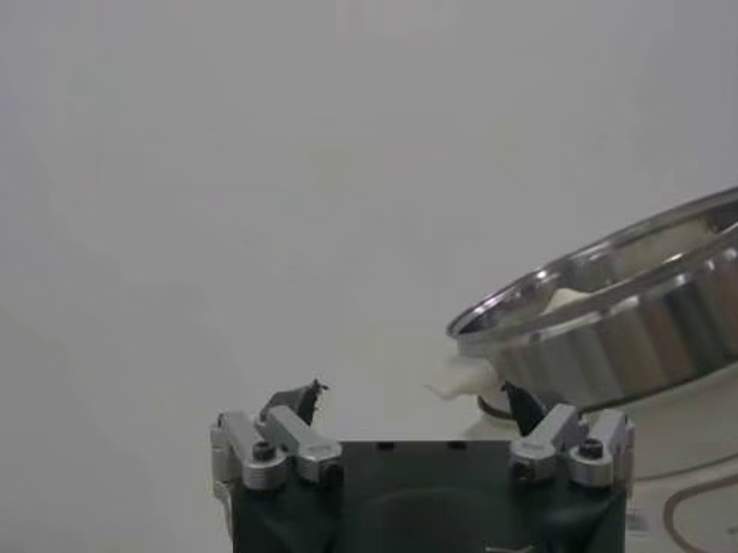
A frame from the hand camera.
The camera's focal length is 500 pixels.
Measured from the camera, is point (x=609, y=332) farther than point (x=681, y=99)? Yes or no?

no

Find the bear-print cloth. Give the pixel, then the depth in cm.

not in this picture

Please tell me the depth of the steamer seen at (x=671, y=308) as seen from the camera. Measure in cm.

28.9 cm

